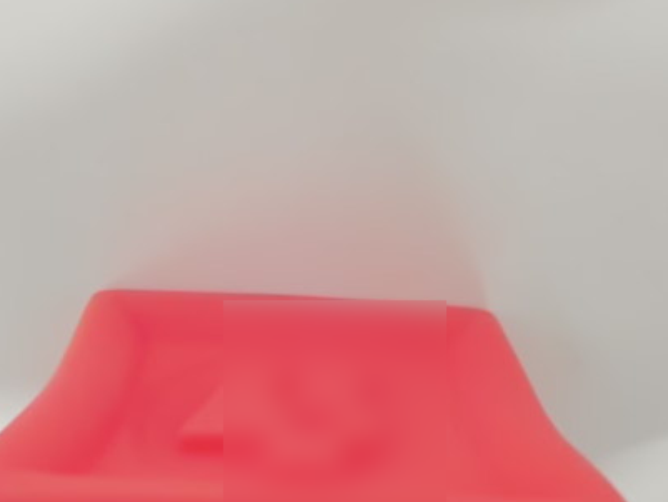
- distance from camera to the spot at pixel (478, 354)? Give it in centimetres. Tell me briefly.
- The spot at pixel (478, 354) sits 10 centimetres from the camera.
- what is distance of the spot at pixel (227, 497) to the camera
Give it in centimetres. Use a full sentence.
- Relative to the camera, the spot at pixel (227, 497) sits at a depth of 7 centimetres.
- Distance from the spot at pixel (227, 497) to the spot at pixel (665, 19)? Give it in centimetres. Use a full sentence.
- The distance of the spot at pixel (665, 19) from the spot at pixel (227, 497) is about 8 centimetres.
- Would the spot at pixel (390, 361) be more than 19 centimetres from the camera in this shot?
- No.
